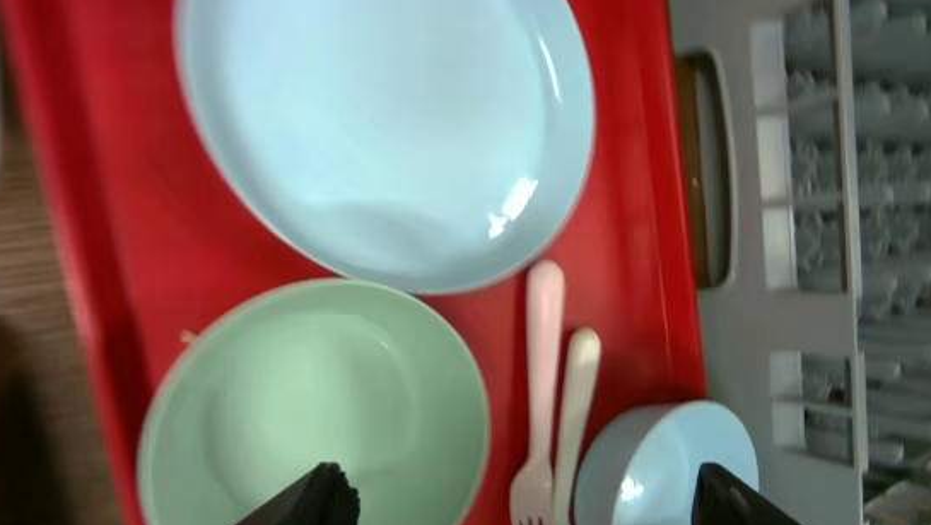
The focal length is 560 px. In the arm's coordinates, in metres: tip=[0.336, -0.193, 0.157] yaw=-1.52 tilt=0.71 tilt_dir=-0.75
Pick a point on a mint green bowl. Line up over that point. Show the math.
Mint green bowl: pixel (328, 377)
Going straight down, the gripper lands at: (318, 377)
Error right in the image ≈ 0.004 m
Error up in the image ≈ 0.001 m
Image right, in the arm's axes = (cos(yaw), sin(yaw)) = (cos(-1.52), sin(-1.52)) = (0.051, -0.999)
Image up, in the arm's axes = (-sin(yaw), cos(yaw)) = (0.999, 0.051)
Move = error right × image right + error up × image up = 0.004 × (0.051, -0.999) + 0.001 × (0.999, 0.051) = (0.001, -0.004) m
Goal = tip + move = (0.336, -0.193) + (0.001, -0.004) = (0.337, -0.197) m
Distance to move = √(0.001² + (-0.004)²) = 0.004 m
Already lined up (within 0.02 m)? 0.004 < 0.02, so yes
